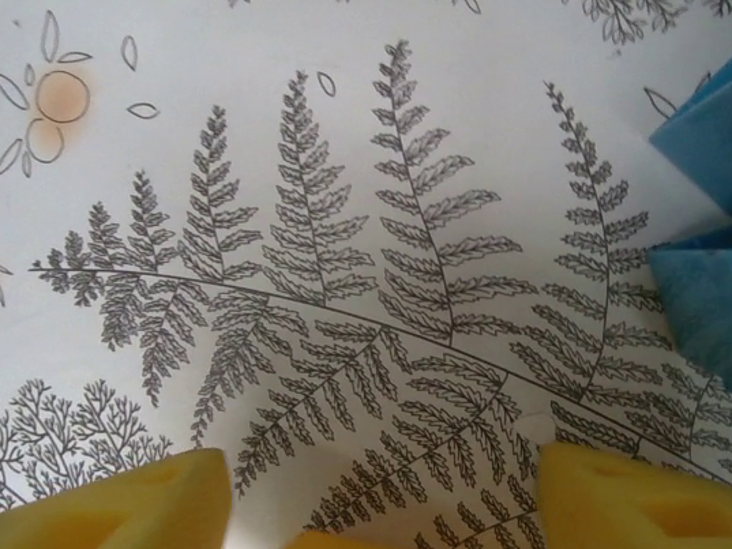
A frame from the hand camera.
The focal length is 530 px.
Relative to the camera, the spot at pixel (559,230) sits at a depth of 9.3 centimetres.
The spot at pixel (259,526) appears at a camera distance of 10.7 centimetres.
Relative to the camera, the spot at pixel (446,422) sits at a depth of 9.9 centimetres.
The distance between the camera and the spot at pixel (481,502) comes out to 9.8 centimetres.
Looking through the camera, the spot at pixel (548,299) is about 9.4 centimetres away.
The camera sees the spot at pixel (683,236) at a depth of 8.9 centimetres.
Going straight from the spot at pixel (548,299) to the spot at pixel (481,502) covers 3.9 centimetres.
